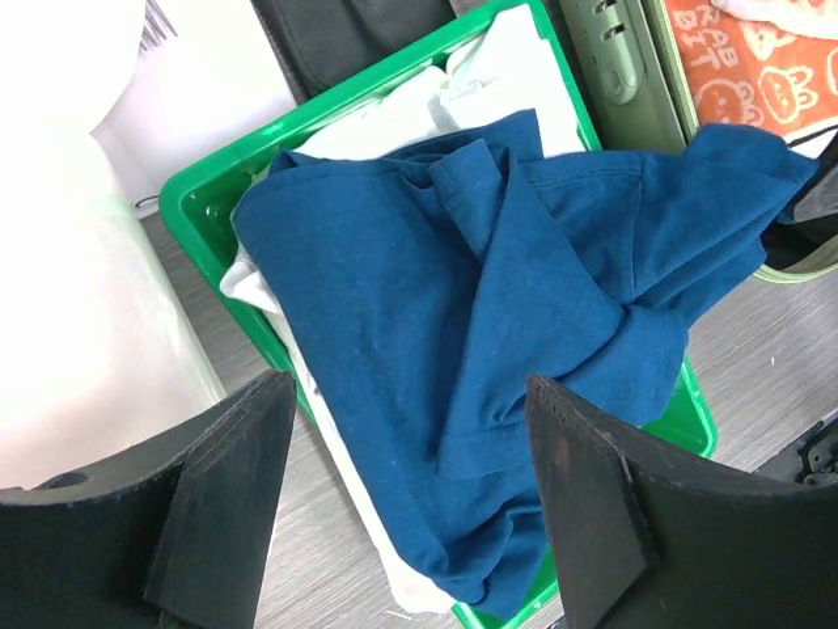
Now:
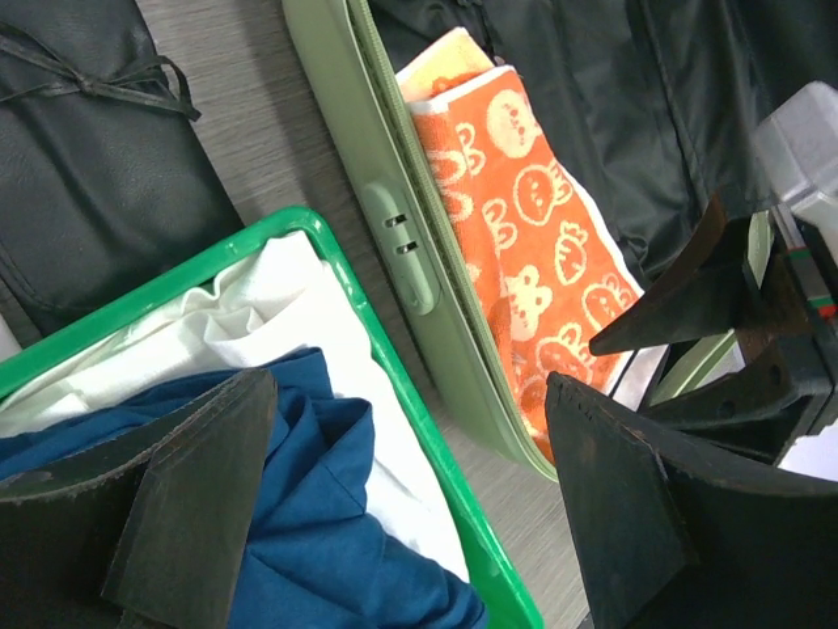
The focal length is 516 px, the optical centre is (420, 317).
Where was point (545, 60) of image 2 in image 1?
out of view
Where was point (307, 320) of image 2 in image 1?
[522, 91]
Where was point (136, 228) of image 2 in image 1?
[384, 28]
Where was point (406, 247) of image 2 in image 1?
[614, 30]
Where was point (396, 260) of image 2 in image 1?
[602, 46]
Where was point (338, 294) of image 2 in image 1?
[554, 69]
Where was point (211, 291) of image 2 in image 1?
[444, 71]
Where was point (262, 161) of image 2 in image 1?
out of view
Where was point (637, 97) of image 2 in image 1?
out of view
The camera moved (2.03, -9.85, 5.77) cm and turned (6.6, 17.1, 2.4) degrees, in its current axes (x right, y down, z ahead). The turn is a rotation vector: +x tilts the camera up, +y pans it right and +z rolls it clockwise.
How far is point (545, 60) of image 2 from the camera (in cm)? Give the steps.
In image 1: out of view, so can't triangulate
Estimated depth ≈ 45.6 cm
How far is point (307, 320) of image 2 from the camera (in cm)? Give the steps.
In image 1: (522, 91)
Lens distortion: small
Corrected for the turn = (522, 91) rotated by (-6.6, -17.1, -2.4) degrees = (358, 160)
Shift in y = 160 - 320 = -160 px
Pixels from centre = 160 - 317 = -157 px
Depth = (focal length * move down - pixels from centre * move ahead) / shift = (516 * (-9.85) - (-157) * 5.77) / (-160) = (-5082.6 - (-905.89)) / (-160) = -4176.71 / (-160) = 26.1 cm
